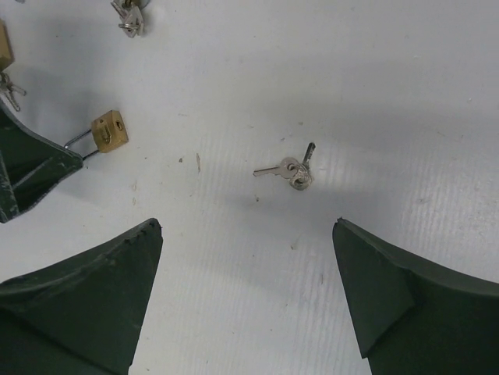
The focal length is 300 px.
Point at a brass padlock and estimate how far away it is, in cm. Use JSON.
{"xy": [107, 129], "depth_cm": 25.8}
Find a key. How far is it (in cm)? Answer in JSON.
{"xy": [286, 169], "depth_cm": 21.6}
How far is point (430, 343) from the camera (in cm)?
7.1
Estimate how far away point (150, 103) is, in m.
0.255
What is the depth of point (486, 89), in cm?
17.4
